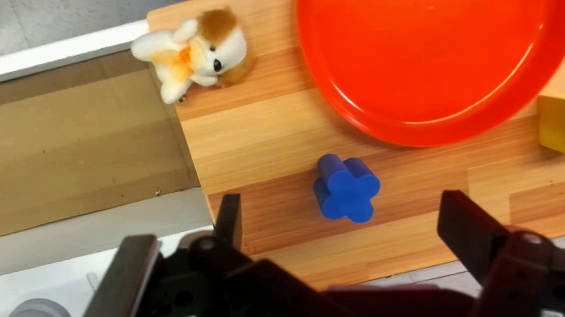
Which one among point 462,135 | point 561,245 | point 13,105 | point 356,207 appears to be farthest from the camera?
point 13,105

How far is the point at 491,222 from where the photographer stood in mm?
130

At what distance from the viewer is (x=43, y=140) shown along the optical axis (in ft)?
1.107

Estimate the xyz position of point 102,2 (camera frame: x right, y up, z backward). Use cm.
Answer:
(-34.4, 29.9, -70.6)

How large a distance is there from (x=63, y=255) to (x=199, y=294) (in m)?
0.237

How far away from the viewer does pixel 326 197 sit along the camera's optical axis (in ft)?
0.709

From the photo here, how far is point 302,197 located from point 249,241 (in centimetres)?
5.4

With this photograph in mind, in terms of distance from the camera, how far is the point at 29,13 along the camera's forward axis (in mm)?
705

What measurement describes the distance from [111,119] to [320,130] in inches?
7.84

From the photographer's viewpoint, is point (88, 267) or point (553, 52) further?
point (88, 267)

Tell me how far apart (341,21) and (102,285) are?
0.674ft

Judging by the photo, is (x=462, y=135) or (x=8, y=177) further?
(x=8, y=177)

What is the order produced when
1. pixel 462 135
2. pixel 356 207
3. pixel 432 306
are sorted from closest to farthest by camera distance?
pixel 432 306
pixel 356 207
pixel 462 135

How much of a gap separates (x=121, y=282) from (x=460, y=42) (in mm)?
242

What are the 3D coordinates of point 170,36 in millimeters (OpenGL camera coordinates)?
(-64, 70, -211)

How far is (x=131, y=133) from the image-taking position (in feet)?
1.116

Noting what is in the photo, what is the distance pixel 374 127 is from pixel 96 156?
25.8cm

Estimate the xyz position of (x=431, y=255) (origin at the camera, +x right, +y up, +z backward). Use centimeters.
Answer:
(11.7, -7.6, -28.6)

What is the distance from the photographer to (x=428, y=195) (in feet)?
0.890

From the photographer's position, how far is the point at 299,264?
0.286m

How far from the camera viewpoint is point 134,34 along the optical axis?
267 millimetres

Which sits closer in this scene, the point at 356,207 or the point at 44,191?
the point at 356,207

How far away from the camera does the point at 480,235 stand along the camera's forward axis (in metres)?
0.130
